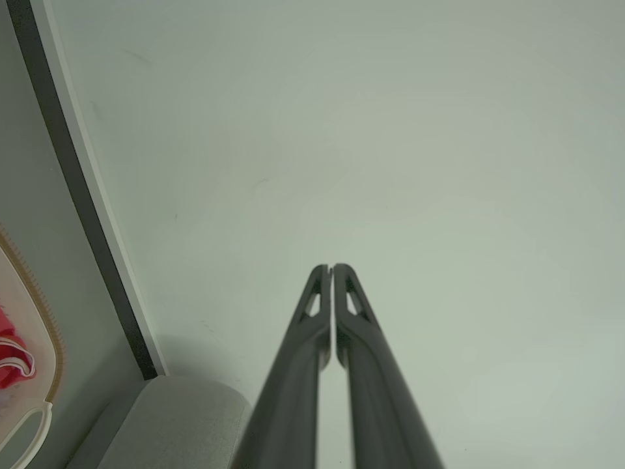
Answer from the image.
How far away from the viewer does the spot at 395,101 sit? No need to be exact.
approximately 53 centimetres

Quick check: how far is the spot at 180,49 from the spot at 395,101? No need to be exact.
approximately 35 centimetres

The spot at 109,87 closer than 90 centimetres to the lens?
yes

